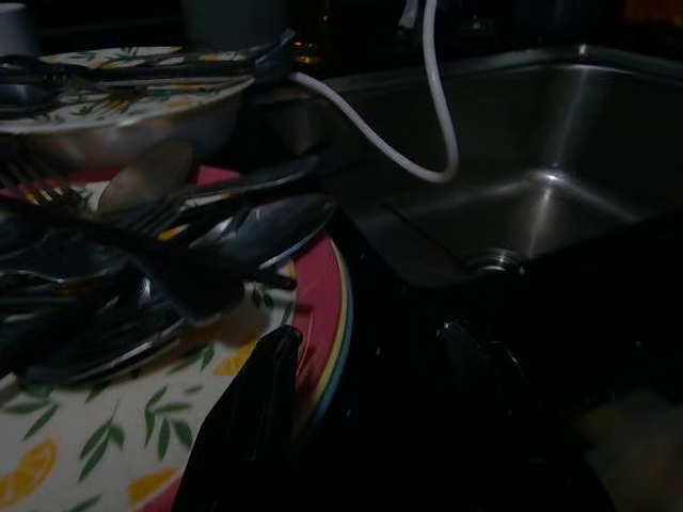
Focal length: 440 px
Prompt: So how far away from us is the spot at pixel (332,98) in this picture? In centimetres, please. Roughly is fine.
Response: 50 cm

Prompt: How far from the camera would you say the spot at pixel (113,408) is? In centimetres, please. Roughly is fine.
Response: 13 cm

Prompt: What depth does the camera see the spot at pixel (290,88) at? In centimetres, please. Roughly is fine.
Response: 49 cm

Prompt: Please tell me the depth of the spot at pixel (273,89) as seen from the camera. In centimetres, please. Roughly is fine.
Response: 49 cm

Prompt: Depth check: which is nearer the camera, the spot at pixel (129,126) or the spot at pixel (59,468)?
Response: The spot at pixel (59,468)

